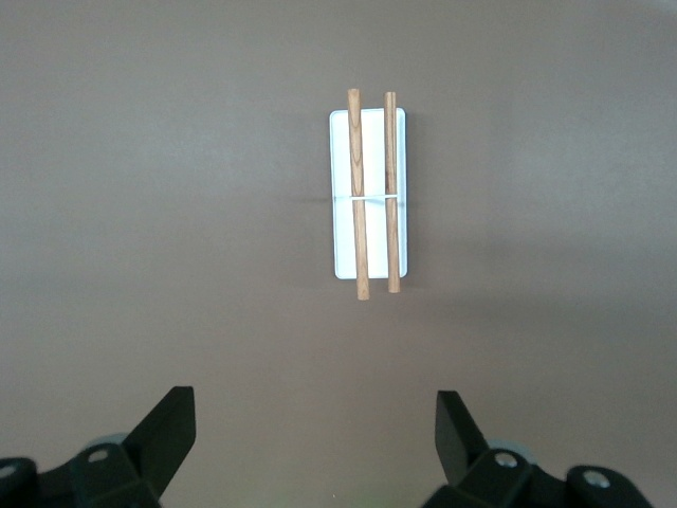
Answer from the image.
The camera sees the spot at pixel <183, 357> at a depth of 647 mm.
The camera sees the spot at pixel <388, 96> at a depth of 476 mm.
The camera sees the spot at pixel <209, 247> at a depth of 619 mm.
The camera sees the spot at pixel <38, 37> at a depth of 581 mm.
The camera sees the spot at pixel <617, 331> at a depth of 610 mm.
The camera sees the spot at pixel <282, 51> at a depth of 571 mm.
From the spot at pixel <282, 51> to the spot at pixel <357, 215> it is 278 mm.
